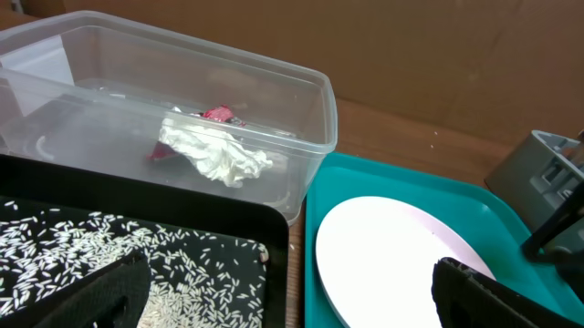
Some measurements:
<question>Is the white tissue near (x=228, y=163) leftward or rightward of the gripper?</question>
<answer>left</answer>
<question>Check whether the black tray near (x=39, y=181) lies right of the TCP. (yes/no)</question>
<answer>no</answer>
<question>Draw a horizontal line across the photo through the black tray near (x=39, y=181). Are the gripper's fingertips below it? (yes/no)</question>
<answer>yes</answer>
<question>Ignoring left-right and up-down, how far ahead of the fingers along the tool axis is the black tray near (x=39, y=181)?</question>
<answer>approximately 0.144m</answer>
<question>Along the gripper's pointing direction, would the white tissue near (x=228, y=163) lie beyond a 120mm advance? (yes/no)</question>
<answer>yes</answer>
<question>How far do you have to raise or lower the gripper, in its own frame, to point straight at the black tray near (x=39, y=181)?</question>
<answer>0.050m down</answer>
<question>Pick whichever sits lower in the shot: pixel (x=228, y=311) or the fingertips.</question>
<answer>pixel (x=228, y=311)</answer>
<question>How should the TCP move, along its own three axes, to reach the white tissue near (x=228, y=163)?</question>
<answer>0.059m to the left, 0.047m down, 0.174m forward</answer>
